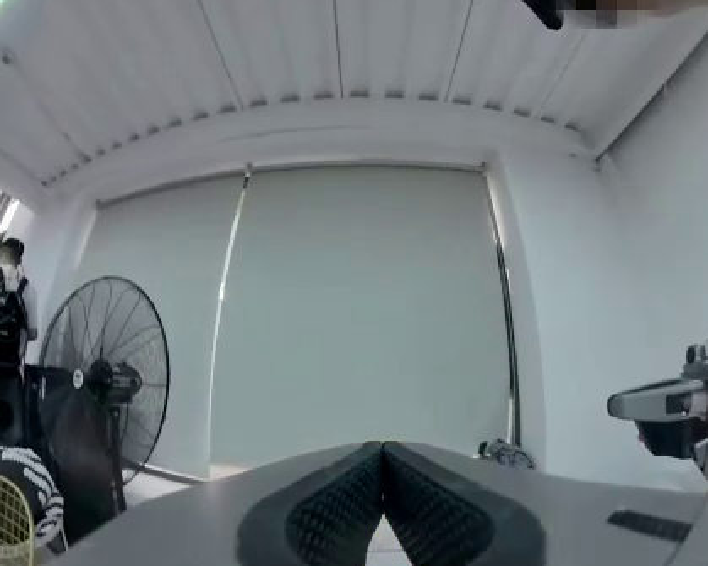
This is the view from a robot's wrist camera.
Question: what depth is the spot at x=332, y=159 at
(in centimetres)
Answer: 169.6 centimetres

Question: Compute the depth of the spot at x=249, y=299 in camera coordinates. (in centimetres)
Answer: 141.2 centimetres

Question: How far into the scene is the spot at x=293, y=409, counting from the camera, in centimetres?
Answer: 118.8 centimetres

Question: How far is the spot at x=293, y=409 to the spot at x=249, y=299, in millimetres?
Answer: 652 millimetres

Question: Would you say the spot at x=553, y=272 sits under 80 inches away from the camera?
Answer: Yes

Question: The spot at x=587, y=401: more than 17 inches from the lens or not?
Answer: Yes

